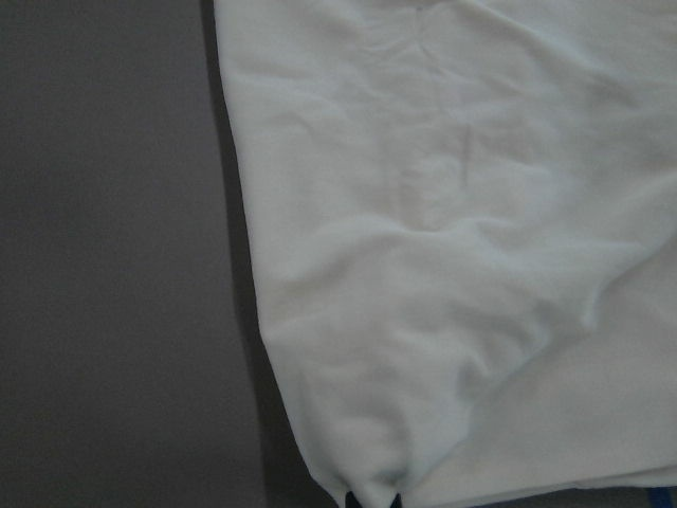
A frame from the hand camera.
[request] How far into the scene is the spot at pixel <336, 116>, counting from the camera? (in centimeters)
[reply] 19.8cm.
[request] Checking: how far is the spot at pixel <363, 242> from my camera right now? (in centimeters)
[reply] 17.8cm.
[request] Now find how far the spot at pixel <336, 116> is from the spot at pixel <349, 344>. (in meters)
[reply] 0.093m.
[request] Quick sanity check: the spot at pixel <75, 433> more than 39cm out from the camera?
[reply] No.
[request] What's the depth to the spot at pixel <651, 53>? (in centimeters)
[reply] 25.0cm.
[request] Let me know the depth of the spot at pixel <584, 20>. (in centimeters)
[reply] 24.6cm.
